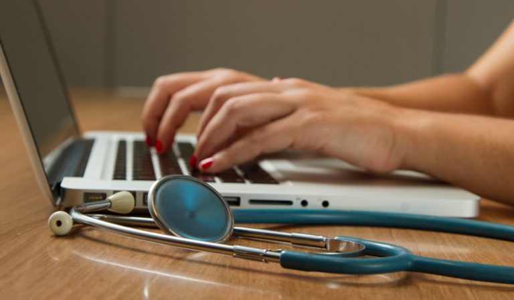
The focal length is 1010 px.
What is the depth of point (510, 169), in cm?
61.5
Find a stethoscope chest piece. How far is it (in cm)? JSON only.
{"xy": [190, 209], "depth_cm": 48.5}
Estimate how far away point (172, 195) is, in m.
0.486
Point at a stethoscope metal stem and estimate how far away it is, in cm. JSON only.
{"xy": [258, 234], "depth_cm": 49.5}
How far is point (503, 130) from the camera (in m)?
0.636
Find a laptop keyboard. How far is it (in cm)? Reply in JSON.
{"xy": [175, 169], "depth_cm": 64.8}
